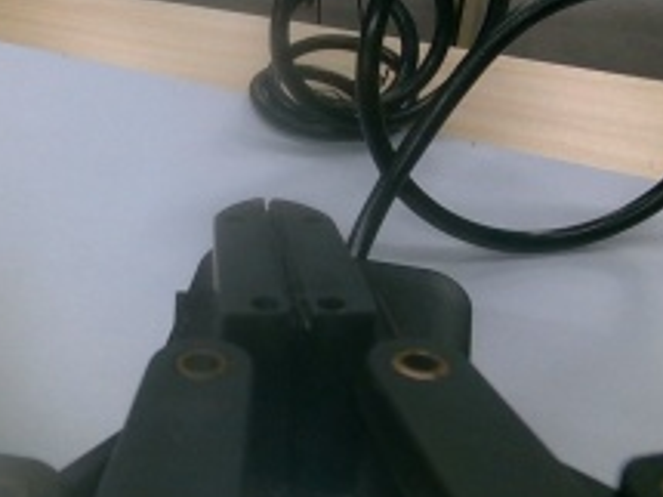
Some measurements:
The box seen at (433, 294): more than 4.2 inches from the lens or not? (yes/no)
Answer: yes
The point at (297, 405): more than 2 inches from the lens or not? (yes/no)
Answer: yes
The point at (115, 177): more than 20 inches from the lens or not? (yes/no)
Answer: no
The point at (211, 29): more than 6.9 inches from the lens or not? (yes/no)
Answer: yes
